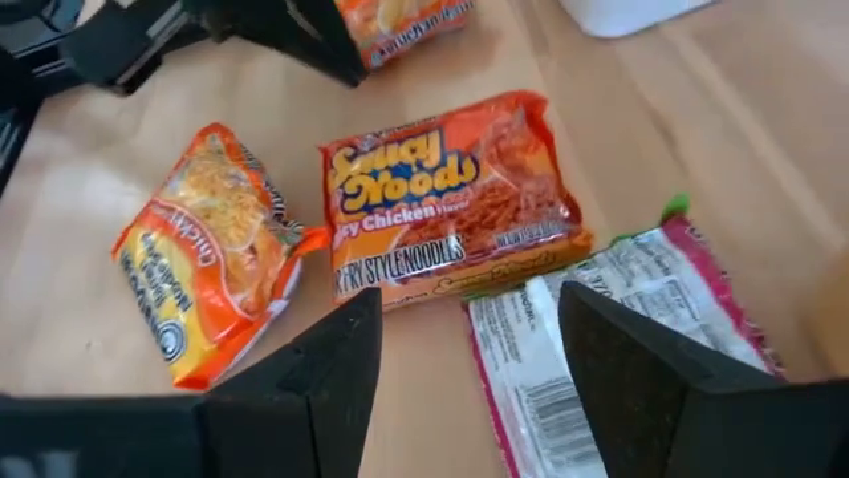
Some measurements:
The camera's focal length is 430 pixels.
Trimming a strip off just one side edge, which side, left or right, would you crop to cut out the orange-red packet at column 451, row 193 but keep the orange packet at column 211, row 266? Right.
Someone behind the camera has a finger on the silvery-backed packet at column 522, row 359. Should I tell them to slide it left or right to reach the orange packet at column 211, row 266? Left.
